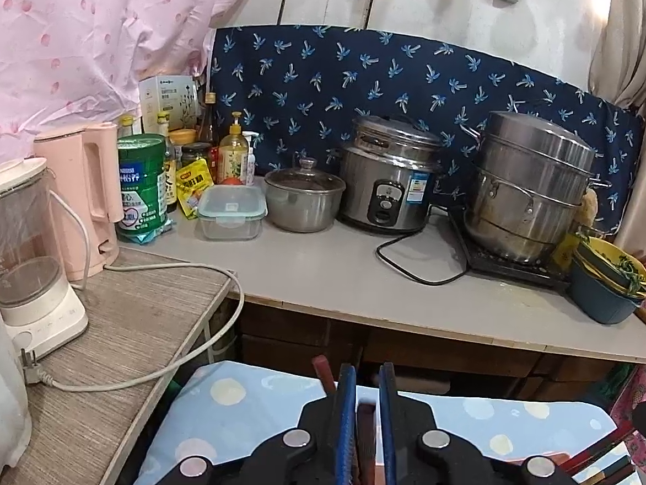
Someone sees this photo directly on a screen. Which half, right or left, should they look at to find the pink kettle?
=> left
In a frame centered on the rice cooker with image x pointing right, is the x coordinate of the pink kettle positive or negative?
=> negative
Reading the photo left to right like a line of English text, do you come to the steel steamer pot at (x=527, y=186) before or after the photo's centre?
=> after
